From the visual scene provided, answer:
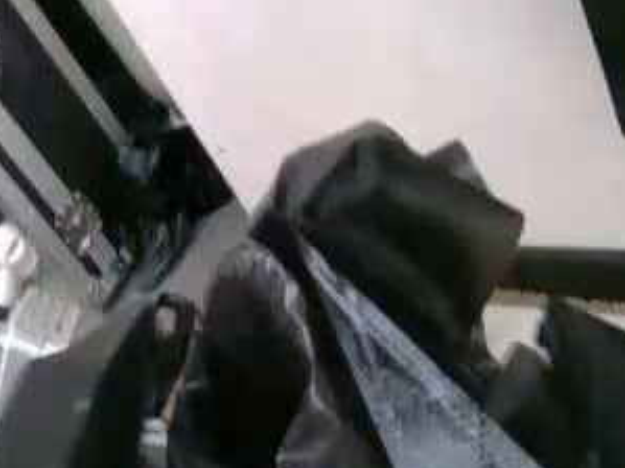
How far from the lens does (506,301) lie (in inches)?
29.74

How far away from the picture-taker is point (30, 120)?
4.270 ft

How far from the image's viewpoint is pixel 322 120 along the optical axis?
782mm

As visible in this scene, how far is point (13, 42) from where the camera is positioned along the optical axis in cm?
127.1

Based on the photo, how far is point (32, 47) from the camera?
1292mm

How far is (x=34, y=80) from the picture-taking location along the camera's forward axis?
1.30 meters
